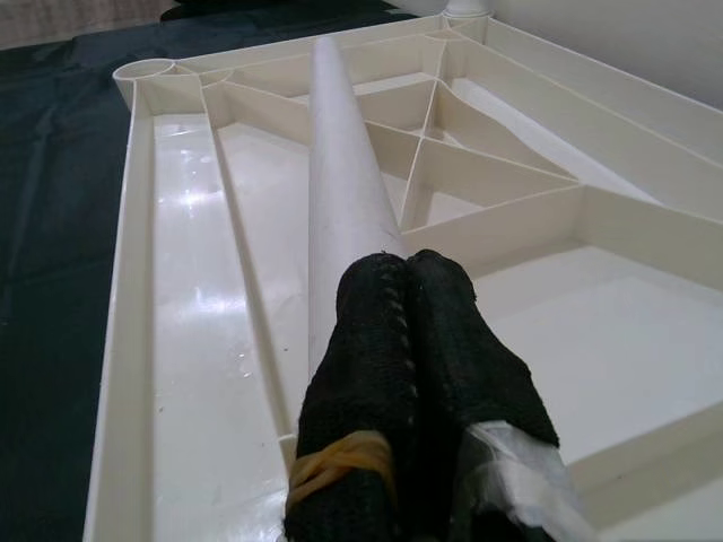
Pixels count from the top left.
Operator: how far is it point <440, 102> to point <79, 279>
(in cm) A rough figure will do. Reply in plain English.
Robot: Looks like 25 cm.
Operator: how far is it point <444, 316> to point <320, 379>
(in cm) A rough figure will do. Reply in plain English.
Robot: Looks like 2 cm.
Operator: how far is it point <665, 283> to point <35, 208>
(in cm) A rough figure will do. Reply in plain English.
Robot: Looks like 42 cm.
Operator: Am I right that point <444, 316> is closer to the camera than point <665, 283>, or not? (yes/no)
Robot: yes
